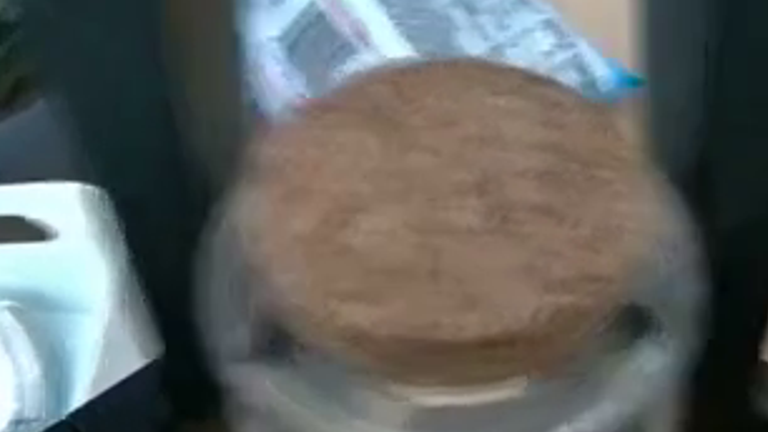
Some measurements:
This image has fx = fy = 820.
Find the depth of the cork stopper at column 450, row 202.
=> 6.0 cm
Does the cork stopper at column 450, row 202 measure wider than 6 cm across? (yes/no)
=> no
